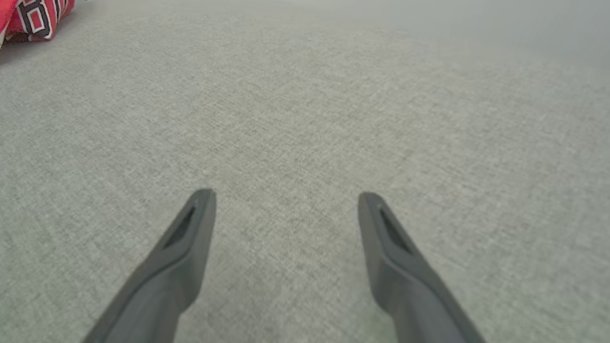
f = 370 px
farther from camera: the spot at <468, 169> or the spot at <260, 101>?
the spot at <260, 101>
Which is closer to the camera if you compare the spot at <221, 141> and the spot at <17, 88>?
the spot at <221, 141>
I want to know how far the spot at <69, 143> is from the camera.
approximately 17.9 centimetres
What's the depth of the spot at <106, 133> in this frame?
approximately 18.3 centimetres
